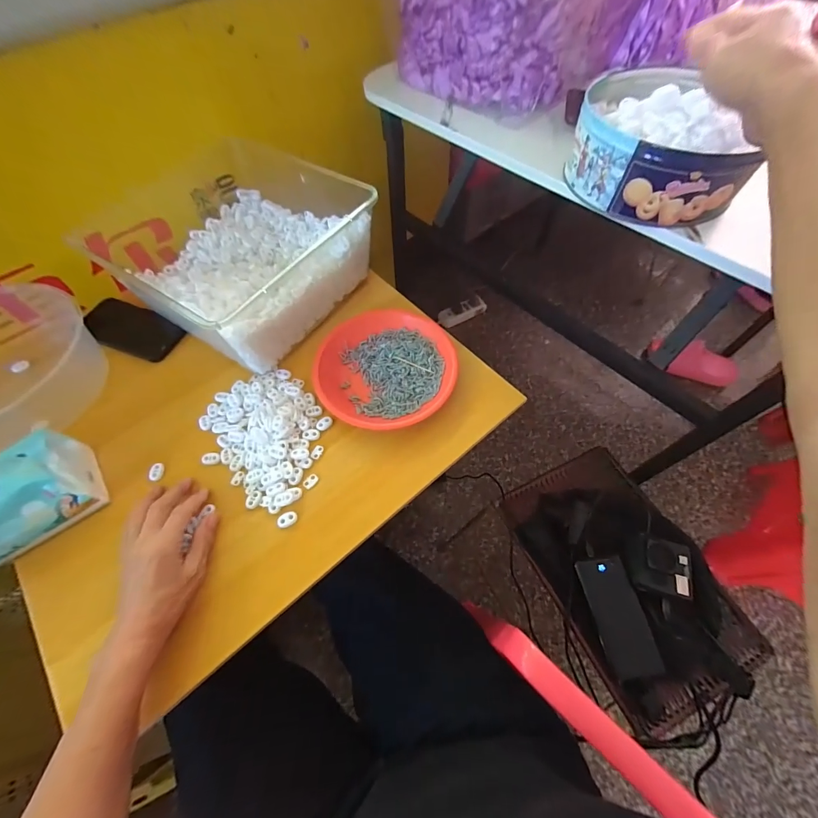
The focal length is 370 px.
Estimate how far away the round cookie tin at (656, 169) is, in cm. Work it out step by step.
Opposite edges: (567, 161), (764, 159)
Actual size ~ 21.7 cm
Size in the image = sqrt((764 - 567)**2 + (161 - 159)**2) = 197 px
Distance = focal length * actual size / size in the image = 370 * 21.7 / 197 = 40.8 cm
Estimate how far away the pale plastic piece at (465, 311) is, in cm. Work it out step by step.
Opposite edges: (438, 323), (484, 301)
Actual size ~ 17.4 cm
Size in the image = sqrt((484 - 438)**2 + (323 - 301)**2) = 51 px
Distance = focal length * actual size / size in the image = 370 * 17.4 / 51 = 126.2 cm
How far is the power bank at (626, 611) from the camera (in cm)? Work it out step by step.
Opposite edges: (596, 559), (643, 680)
Actual size ~ 18.7 cm
Size in the image = sqrt((643 - 596)**2 + (680 - 559)**2) = 130 px
Distance = focal length * actual size / size in the image = 370 * 18.7 / 130 = 53.2 cm
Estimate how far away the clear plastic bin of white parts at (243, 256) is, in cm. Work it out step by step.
Opposite edges: (156, 182), (323, 321)
Actual size ~ 33.6 cm
Size in the image = sqrt((323 - 156)**2 + (321 - 182)**2) = 217 px
Distance = focal length * actual size / size in the image = 370 * 33.6 / 217 = 57.3 cm
